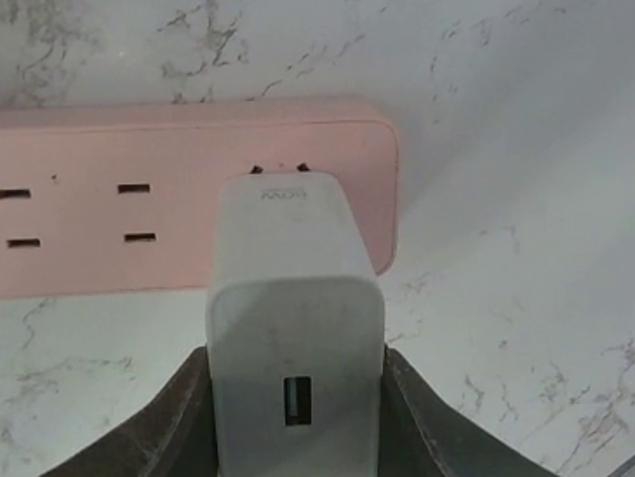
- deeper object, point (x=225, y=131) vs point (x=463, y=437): point (x=225, y=131)
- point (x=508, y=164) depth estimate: 201mm
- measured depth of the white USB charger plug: 122mm
